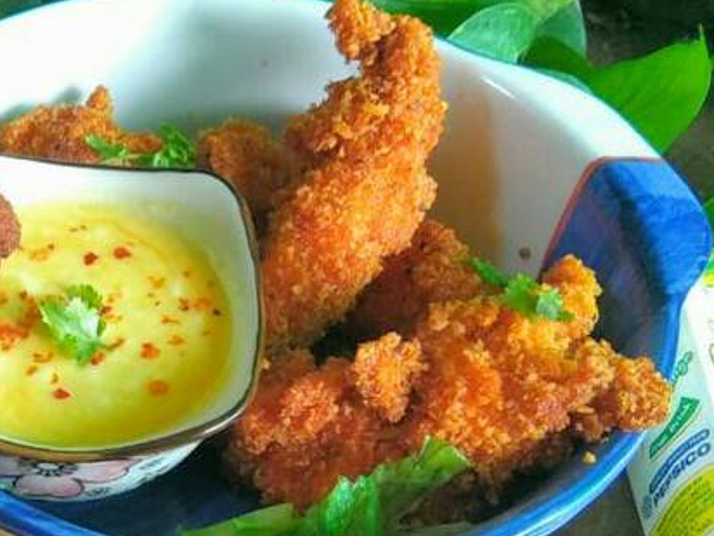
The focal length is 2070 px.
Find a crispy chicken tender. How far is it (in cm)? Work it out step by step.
Position in the image: (449, 394)
Edges: (231, 439), (647, 359)
Apparent size = √((647 - 231)² + (439 - 359)²) = 424 px
Physical size ≈ 10.3 cm
Depth = focal length × physical size / apparent size = 2070 × 10.3 / 424 = 50.3 cm
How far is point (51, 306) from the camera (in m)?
0.503
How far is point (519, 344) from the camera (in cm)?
50.0
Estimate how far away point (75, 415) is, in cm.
49.5
